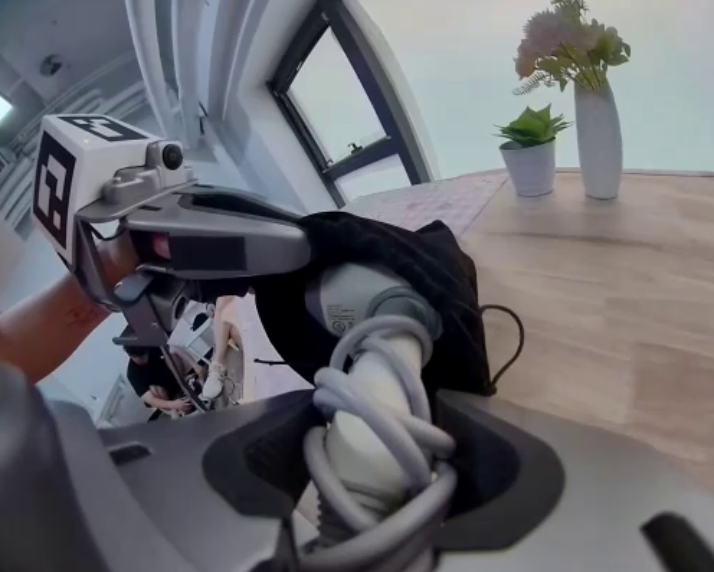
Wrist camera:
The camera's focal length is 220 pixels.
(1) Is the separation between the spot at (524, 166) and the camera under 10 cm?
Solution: Nope
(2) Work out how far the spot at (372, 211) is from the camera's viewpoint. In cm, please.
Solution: 73.2 cm
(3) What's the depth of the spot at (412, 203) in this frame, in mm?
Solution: 591 mm
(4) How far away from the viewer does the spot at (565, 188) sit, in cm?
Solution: 28.4 cm
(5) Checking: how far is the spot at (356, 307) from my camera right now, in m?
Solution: 0.124 m
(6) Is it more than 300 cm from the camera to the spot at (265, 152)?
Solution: Nope
